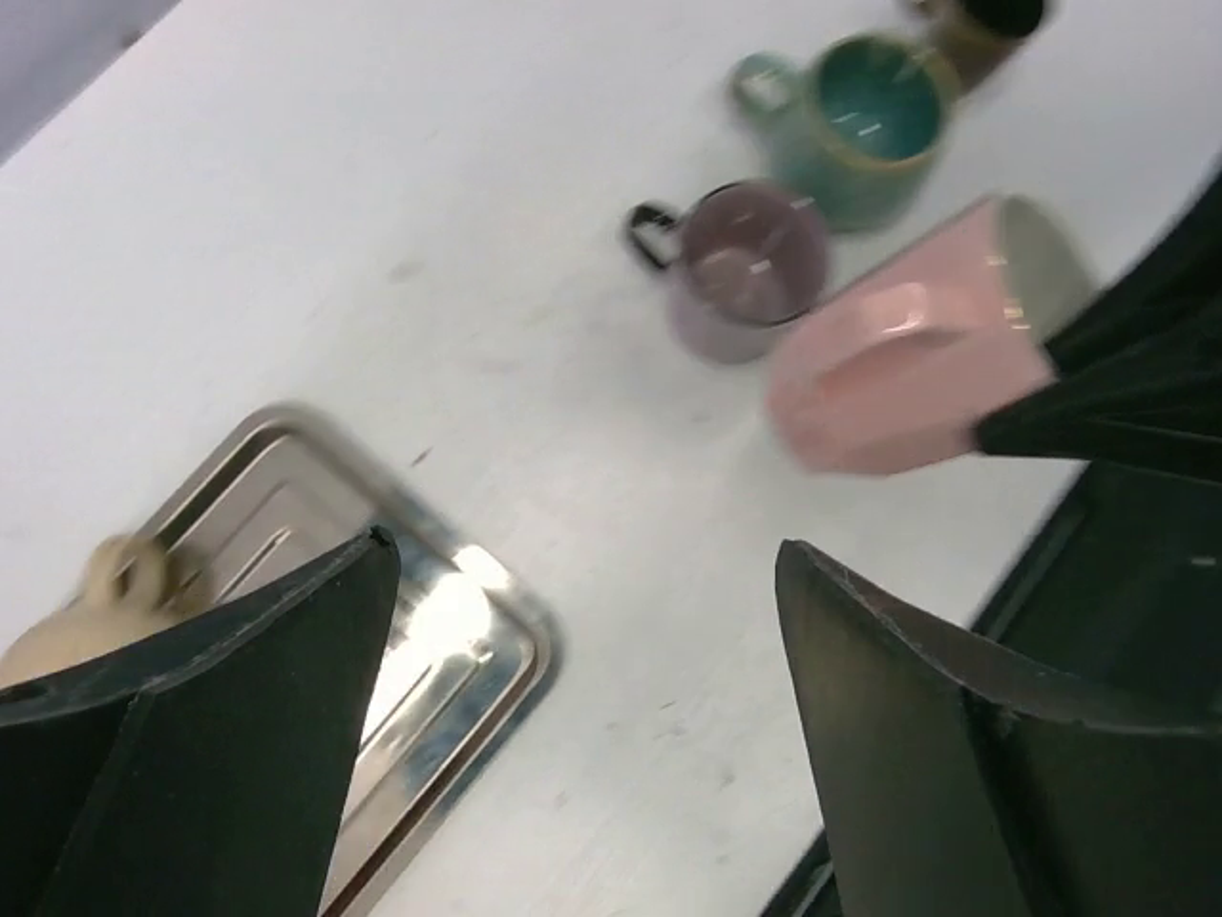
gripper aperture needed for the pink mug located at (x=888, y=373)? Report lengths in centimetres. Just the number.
6

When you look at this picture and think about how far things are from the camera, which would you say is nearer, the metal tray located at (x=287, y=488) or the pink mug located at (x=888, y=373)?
pink mug

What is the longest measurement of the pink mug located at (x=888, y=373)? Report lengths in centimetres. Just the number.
12

